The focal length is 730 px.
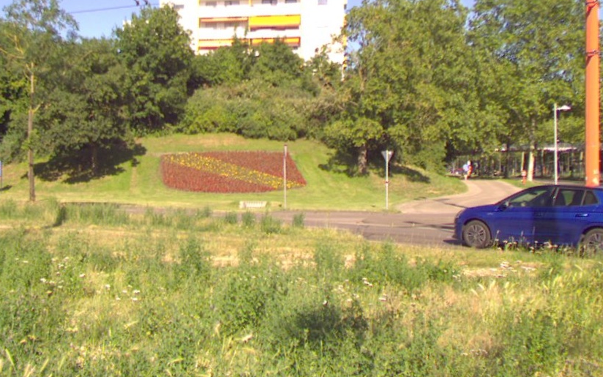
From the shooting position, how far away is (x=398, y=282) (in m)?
8.95

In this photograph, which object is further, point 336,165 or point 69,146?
point 336,165

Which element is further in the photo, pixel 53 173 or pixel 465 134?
pixel 465 134

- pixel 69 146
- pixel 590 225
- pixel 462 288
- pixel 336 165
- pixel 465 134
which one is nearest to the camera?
pixel 462 288

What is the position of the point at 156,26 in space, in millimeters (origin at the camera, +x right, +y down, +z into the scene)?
(-10304, -11243, 50967)

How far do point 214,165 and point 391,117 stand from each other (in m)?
11.8

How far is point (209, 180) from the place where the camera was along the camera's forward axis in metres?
45.0

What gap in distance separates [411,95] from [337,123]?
8653 millimetres

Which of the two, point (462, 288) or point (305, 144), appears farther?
point (305, 144)

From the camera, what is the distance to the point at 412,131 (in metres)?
47.9

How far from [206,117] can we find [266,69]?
39.5 feet

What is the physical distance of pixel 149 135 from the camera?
5334 cm

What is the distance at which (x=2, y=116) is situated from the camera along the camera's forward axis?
52336mm

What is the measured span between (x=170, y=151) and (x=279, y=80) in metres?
13.2

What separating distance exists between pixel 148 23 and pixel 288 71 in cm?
1650

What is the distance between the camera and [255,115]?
5378 cm

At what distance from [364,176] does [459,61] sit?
29.6 metres

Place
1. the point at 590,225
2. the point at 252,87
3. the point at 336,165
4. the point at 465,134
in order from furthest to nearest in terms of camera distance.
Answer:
1. the point at 465,134
2. the point at 252,87
3. the point at 336,165
4. the point at 590,225

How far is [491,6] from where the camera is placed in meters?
77.1

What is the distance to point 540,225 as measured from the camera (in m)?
15.8

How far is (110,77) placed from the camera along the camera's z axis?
140ft

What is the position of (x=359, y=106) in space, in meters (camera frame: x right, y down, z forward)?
(3.67, -5.19, 48.08)

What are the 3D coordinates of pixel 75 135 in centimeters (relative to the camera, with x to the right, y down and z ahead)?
(-1332, -304, 4158)
